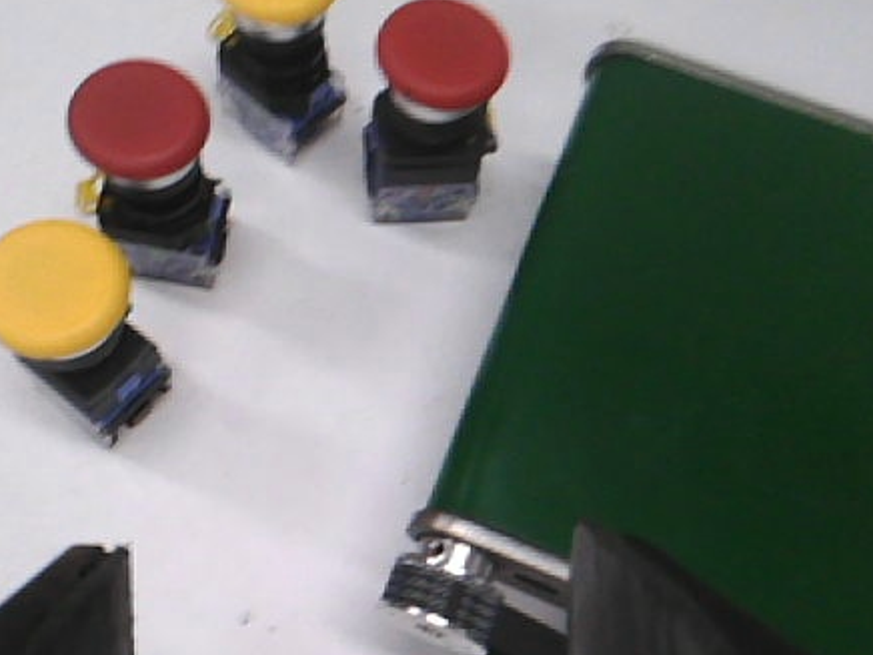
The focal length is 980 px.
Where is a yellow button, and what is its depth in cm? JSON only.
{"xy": [51, 285], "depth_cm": 24.5}
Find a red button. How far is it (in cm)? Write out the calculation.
Position in the image: (139, 115)
Opposite edges: (69, 120), (209, 120)
Size in the image = 209 − 69 = 140 px
True size ≈ 3.7 cm
Distance from the camera = focal length × true size ÷ size in the image = 980 × 3.7 ÷ 140 = 25.9 cm
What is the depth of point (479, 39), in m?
0.283
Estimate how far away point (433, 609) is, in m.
0.224
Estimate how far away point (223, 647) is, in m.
0.287
